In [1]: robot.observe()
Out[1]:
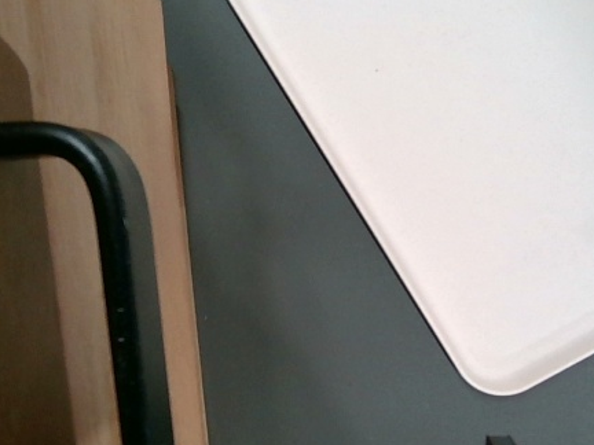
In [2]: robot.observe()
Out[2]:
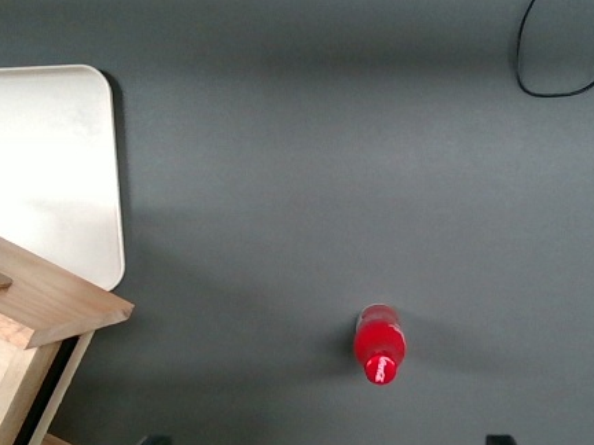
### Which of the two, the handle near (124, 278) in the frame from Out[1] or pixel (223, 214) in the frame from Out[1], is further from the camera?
pixel (223, 214) in the frame from Out[1]

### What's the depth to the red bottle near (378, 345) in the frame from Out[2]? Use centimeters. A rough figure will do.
47

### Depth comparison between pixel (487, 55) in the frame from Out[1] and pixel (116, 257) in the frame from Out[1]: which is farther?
pixel (487, 55) in the frame from Out[1]

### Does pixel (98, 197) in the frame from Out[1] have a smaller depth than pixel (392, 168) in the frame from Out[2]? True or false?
True

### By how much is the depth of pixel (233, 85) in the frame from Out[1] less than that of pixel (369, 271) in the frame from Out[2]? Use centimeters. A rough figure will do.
24

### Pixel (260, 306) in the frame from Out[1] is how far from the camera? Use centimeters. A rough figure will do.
40

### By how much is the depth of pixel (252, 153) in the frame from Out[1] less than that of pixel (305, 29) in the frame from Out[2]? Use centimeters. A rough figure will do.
24

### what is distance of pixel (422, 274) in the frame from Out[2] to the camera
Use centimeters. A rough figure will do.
62

